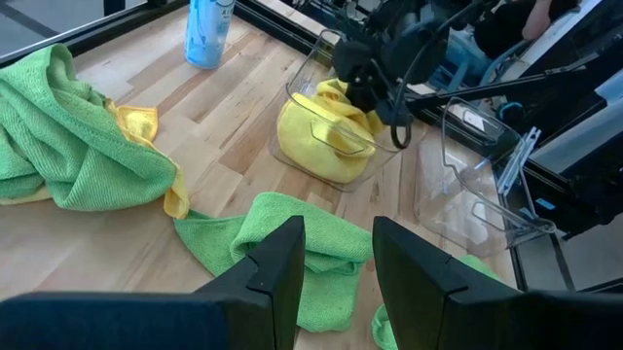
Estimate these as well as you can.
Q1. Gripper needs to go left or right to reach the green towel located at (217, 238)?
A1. Hmm, left.

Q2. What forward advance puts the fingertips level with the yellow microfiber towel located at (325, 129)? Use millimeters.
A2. 304 millimeters more.

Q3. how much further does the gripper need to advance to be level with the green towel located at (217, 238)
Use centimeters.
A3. Still 19.7 centimeters.

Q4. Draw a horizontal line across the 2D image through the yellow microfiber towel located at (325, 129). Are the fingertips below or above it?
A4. The fingertips appear below the yellow microfiber towel located at (325, 129) in the 2D image.

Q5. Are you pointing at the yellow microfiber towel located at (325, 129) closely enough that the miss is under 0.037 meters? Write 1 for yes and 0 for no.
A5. 1

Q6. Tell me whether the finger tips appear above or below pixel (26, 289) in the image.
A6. In the image, the finger tips are above pixel (26, 289).

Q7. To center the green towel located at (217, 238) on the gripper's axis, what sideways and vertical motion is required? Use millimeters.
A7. Move 113 millimeters left and 120 millimeters down.

